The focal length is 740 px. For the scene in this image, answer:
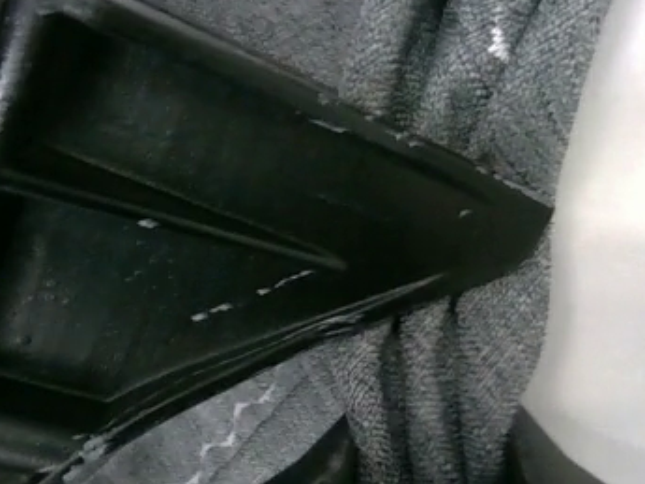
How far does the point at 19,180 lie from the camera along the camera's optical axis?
97 mm

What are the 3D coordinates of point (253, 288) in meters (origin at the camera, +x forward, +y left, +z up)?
(0.111, 0.010, -0.007)

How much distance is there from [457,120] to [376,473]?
65 mm

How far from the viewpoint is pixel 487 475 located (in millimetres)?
125

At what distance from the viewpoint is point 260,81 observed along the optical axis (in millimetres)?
100

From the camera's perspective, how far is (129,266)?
4.16 inches

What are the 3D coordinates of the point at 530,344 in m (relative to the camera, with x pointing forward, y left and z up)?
(0.125, -0.037, -0.018)

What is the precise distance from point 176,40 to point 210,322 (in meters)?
0.039

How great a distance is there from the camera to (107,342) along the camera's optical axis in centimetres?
10.8

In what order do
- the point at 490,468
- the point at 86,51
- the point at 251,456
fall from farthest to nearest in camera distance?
the point at 251,456 > the point at 490,468 > the point at 86,51

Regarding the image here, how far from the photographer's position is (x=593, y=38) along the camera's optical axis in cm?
12.4

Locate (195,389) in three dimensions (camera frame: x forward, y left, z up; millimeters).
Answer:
(114, 19, -23)

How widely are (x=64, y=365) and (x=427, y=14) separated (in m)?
0.085

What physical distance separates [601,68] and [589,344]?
51 mm

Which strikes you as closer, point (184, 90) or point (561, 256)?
point (184, 90)

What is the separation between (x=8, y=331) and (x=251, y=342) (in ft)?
0.107

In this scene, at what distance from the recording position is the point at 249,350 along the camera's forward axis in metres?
0.114

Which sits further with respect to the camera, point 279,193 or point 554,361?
point 554,361

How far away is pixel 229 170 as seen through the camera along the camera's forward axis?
0.105m

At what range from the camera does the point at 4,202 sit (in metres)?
0.097

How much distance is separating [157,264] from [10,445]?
1.27 inches

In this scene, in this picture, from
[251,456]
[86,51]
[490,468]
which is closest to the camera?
[86,51]

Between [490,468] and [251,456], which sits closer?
[490,468]
